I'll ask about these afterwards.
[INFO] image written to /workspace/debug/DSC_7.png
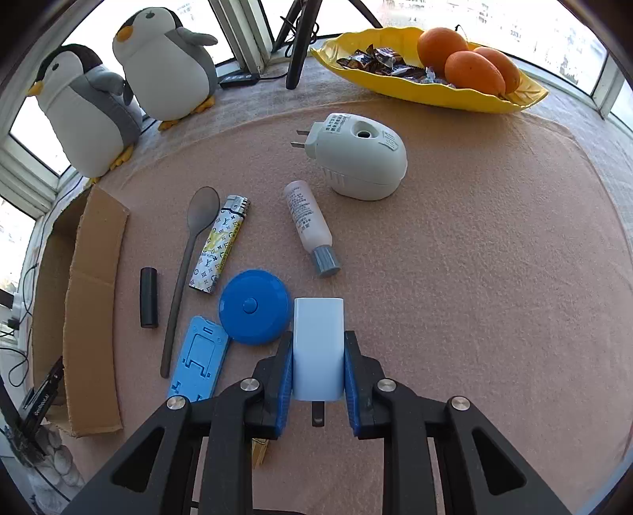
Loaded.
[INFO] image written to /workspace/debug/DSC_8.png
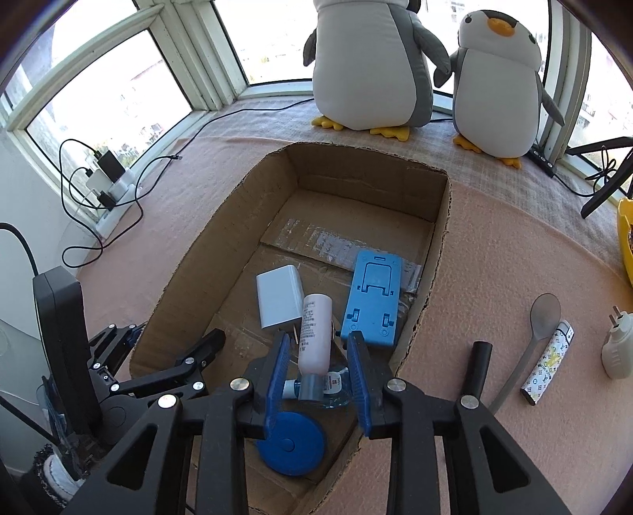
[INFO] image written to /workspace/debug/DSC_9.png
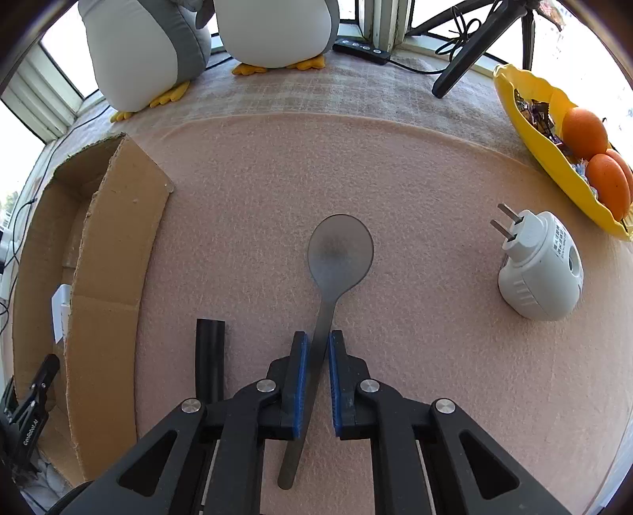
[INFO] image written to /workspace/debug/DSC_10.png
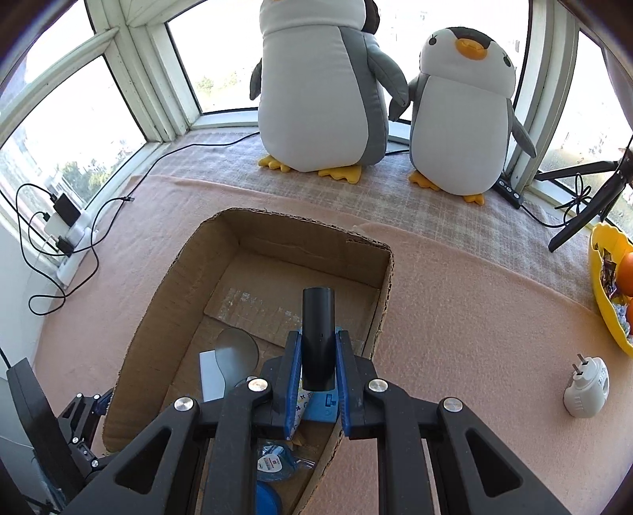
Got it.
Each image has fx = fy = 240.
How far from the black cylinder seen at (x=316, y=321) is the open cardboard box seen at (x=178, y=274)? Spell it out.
Six inches
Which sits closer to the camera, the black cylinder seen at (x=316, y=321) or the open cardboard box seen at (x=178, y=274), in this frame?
The black cylinder
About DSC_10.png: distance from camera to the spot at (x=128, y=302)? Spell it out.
Ten inches
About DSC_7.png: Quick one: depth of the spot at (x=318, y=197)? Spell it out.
Seven inches
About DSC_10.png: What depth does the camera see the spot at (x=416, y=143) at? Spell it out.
Nine inches
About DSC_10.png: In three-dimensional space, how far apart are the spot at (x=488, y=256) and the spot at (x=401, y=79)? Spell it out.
Nine inches
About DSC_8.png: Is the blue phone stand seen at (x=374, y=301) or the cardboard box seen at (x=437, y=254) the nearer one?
The cardboard box
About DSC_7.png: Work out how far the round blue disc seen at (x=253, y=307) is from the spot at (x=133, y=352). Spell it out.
Five inches
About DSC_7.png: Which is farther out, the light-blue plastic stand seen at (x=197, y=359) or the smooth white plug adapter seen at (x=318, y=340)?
The light-blue plastic stand
